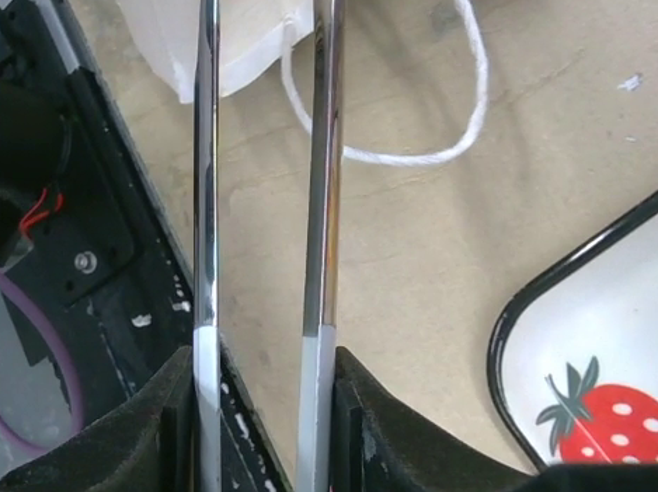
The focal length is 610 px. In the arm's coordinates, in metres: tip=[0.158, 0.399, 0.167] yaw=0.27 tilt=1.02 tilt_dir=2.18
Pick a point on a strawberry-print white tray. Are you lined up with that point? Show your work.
Strawberry-print white tray: at (625, 383)
Where the gripper would land if lowered straight down: (425, 335)
Error right in the image ~ 0.081 m
Error up in the image ~ -0.018 m
Image right, in the arm's axes = (cos(yaw), sin(yaw)) = (cos(0.27), sin(0.27)) = (0.964, 0.267)
Image up, in the arm's axes = (-sin(yaw), cos(yaw)) = (-0.267, 0.964)
Move = error right * image right + error up * image up = 0.081 * (0.964, 0.267) + (-0.018) * (-0.267, 0.964) = (0.083, 0.004) m
New position = tip + move = (0.158, 0.399) + (0.083, 0.004) = (0.241, 0.403) m
Distance to move = sqrt(0.083**2 + 0.004**2) = 0.083 m
Lined up (within 0.02 m)? 0.083 >= 0.02, so no
